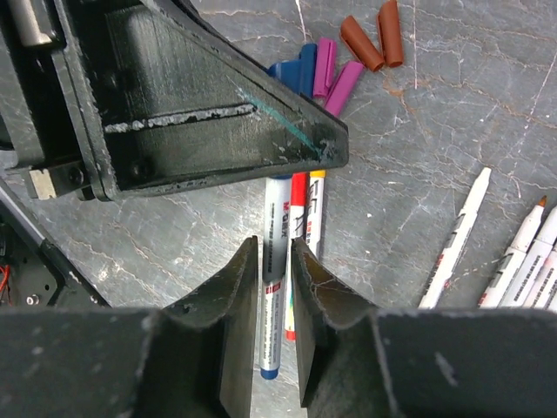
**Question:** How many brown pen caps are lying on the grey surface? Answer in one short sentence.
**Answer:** There are two brown pen caps.

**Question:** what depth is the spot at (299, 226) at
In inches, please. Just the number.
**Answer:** 9.7

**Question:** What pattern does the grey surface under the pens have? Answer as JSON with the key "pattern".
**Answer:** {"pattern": "irregular veins or cracks"}

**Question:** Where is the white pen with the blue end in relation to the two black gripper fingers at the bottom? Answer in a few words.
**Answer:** Between the two fingers

